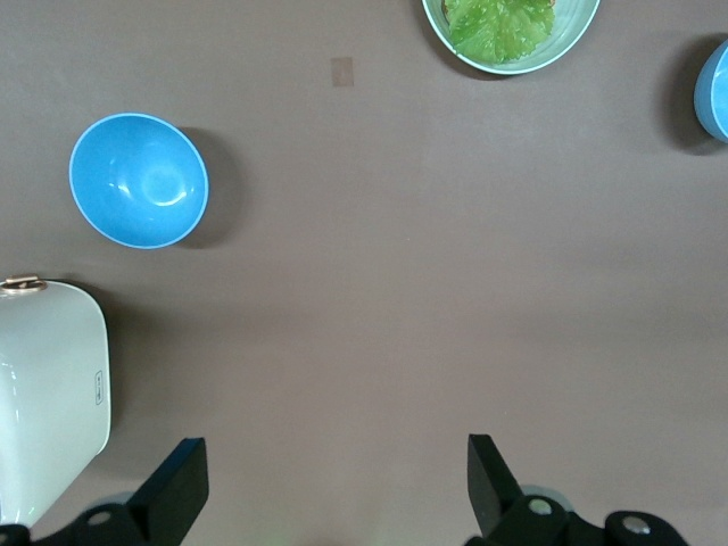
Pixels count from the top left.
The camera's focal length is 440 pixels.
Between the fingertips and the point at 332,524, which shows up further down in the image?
the point at 332,524
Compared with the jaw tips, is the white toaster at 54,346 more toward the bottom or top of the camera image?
top
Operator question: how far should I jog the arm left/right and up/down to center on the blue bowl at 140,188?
left 24.2 cm, then up 13.3 cm
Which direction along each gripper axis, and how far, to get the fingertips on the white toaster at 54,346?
left 29.9 cm, then down 2.8 cm, then forward 26.4 cm
